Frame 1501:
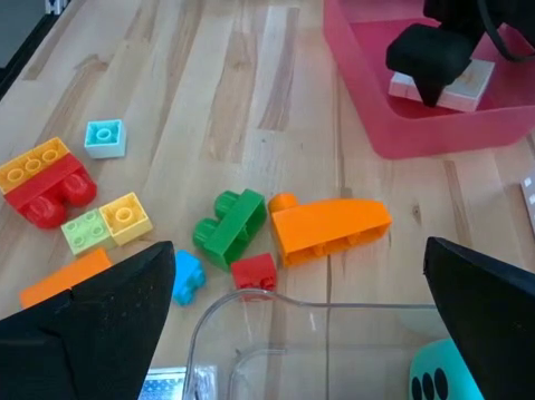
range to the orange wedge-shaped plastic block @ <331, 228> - 29.6 centimeters.
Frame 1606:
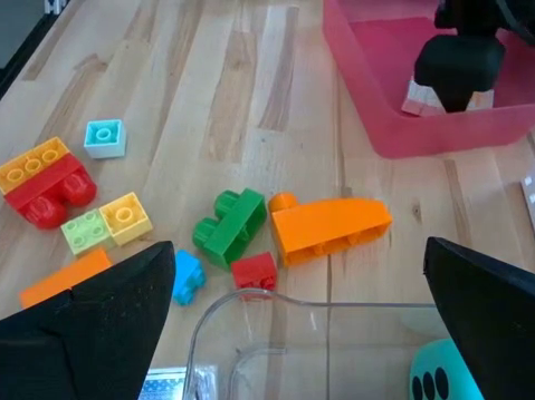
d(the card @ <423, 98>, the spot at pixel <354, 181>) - 12.9 centimeters.
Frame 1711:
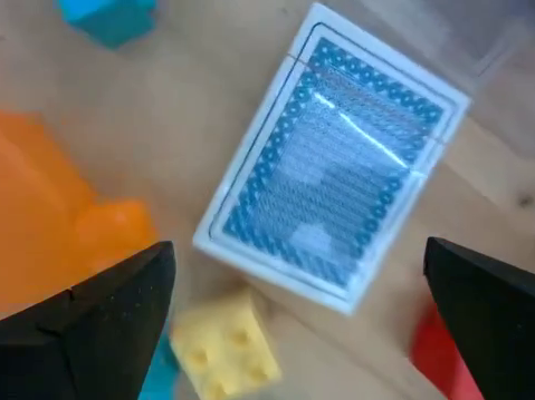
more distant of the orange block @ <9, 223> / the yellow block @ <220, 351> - The yellow block.
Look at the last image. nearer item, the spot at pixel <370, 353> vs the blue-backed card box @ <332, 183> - The blue-backed card box @ <332, 183>.
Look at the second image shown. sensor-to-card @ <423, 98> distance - 38.9 centimeters.
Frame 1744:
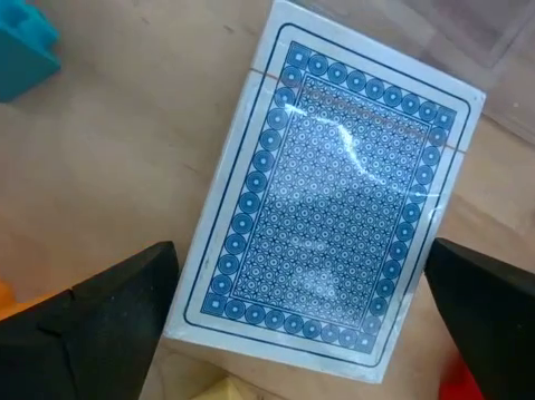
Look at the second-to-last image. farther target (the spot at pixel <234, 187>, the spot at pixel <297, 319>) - The spot at pixel <297, 319>.
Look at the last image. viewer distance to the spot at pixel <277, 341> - 9.5 centimeters.
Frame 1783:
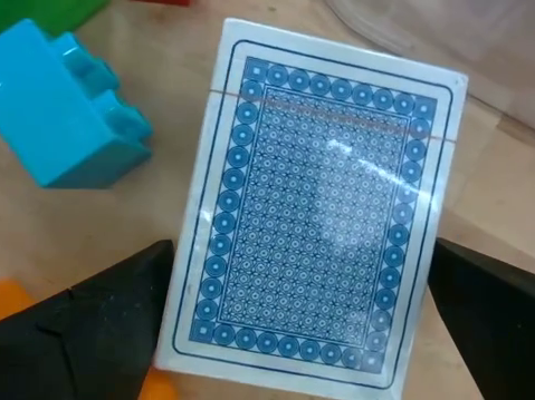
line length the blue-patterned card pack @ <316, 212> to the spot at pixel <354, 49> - 4.1 centimeters.
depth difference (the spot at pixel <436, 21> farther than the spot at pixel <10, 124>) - 3.1 centimeters.
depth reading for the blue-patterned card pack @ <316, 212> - 9.0 centimeters.
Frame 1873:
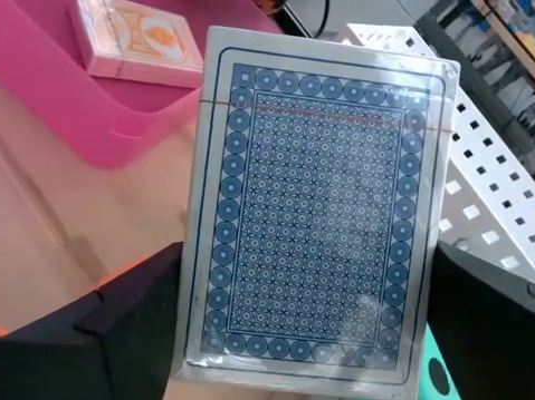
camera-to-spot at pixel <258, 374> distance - 9.0 centimeters.
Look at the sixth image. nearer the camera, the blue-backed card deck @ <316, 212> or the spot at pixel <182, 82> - The blue-backed card deck @ <316, 212>.
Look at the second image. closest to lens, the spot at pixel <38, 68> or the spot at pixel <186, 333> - The spot at pixel <186, 333>.
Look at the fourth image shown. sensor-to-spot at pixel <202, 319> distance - 9.1 centimeters.
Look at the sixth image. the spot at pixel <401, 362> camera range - 9.0 centimeters.
